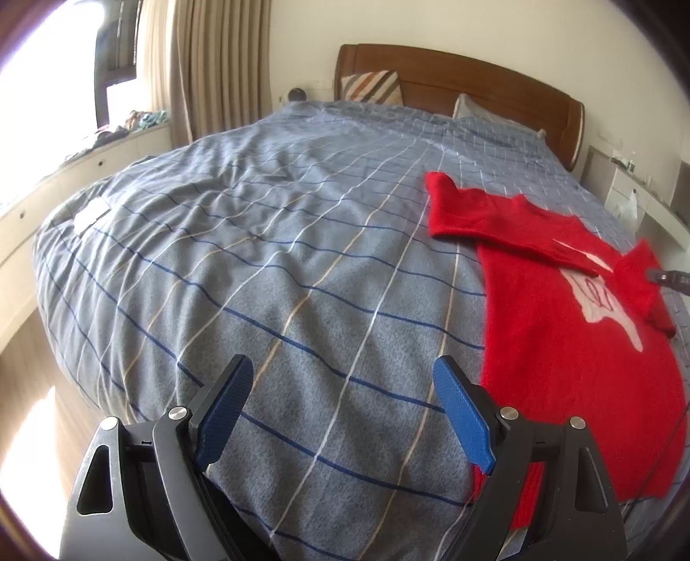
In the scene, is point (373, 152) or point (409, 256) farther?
point (373, 152)

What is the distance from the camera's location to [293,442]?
11.9 centimetres

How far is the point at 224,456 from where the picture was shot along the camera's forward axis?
0.361 feet

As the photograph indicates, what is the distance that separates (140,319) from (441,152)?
2.442ft

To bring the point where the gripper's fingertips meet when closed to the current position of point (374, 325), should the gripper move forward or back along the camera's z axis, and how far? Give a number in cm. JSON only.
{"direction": "forward", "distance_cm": 4.0}

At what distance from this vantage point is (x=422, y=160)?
0.521 m

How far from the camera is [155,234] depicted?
8.87 inches

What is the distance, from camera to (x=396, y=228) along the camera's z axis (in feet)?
0.859

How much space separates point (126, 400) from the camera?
121 mm

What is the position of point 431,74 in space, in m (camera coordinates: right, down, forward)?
(0.597, -1.398, 1.268)

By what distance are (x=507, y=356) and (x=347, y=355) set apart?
0.342 feet

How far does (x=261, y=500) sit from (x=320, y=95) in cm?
234.2

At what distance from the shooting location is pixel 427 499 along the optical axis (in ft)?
0.335

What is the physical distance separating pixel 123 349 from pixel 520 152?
1544mm

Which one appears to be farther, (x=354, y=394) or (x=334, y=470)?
(x=354, y=394)

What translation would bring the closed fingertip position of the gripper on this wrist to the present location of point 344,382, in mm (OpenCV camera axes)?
(2, 19, 13)

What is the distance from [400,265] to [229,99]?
2171 millimetres

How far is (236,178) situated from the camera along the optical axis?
14.62 inches

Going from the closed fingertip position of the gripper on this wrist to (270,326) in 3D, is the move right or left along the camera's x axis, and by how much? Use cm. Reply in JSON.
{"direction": "left", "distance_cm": 4.4}

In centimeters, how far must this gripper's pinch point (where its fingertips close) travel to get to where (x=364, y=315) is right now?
5.1

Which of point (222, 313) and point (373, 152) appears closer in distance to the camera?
point (222, 313)

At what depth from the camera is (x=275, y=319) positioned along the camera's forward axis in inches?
6.51

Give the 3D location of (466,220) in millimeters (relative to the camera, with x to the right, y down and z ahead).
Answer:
(139, -73, 266)

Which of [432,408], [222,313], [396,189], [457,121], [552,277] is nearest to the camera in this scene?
[432,408]

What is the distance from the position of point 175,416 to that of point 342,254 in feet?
0.597

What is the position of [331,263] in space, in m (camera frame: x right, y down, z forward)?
(-0.008, -0.018, 0.216)

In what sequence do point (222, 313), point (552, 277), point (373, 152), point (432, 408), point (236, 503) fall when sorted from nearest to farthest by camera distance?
point (236, 503), point (432, 408), point (222, 313), point (552, 277), point (373, 152)
